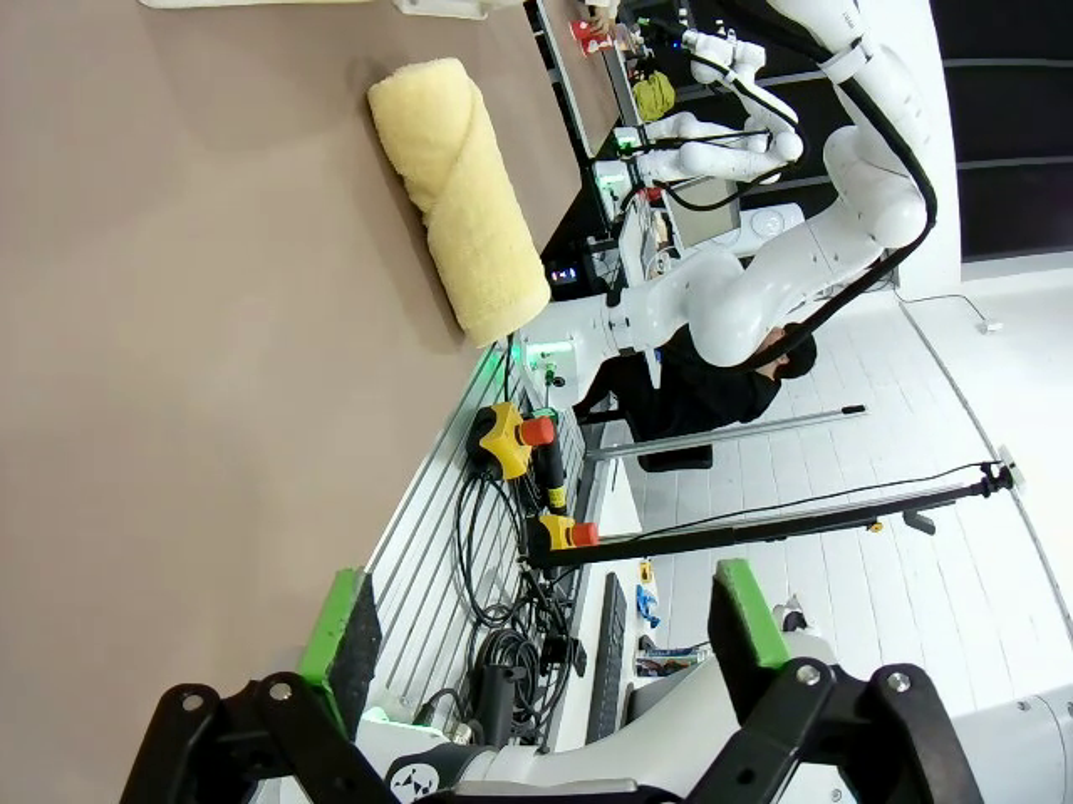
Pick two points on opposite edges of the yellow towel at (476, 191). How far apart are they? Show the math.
Physical size ~ 6.9 cm
Opposite edges: (423, 215), (508, 178)
Size in the image = sqrt((508 - 423)**2 + (215 - 178)**2) = 93 px
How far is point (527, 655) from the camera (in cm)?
78.5
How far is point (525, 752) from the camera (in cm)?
37.7
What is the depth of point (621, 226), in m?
2.23
